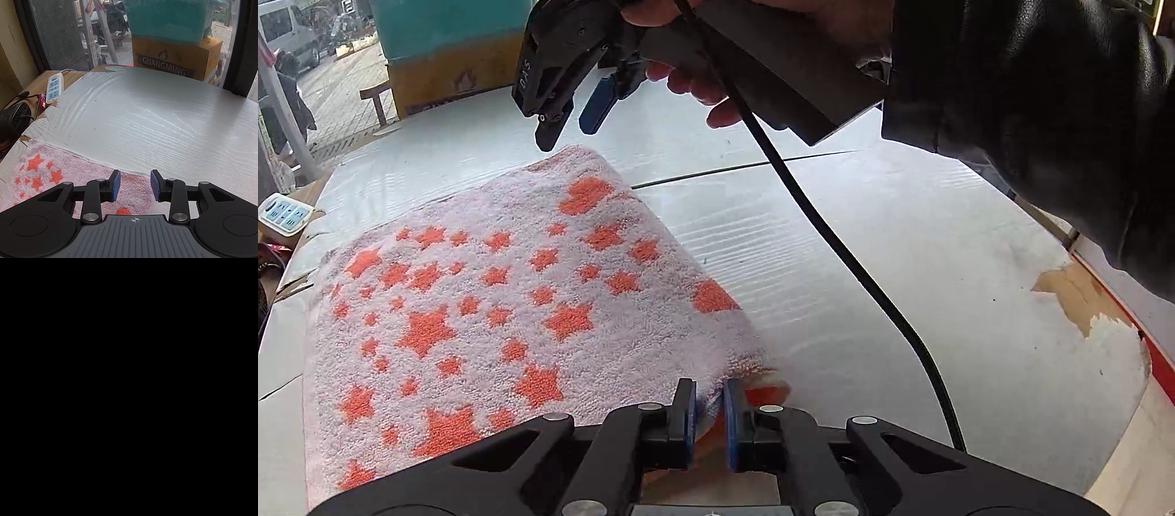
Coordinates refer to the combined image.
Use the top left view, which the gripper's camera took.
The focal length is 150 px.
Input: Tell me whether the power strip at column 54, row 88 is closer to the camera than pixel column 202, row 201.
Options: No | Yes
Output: No
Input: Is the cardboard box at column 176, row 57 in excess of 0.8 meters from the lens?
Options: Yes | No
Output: No
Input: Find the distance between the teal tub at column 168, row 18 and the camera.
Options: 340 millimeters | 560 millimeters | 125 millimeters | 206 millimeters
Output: 340 millimeters
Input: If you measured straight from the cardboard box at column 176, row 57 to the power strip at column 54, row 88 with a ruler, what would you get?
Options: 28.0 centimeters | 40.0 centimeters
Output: 40.0 centimeters
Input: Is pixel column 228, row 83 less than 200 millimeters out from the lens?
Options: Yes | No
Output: No
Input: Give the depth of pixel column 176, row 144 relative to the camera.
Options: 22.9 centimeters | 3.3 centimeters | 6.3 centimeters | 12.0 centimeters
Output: 22.9 centimeters
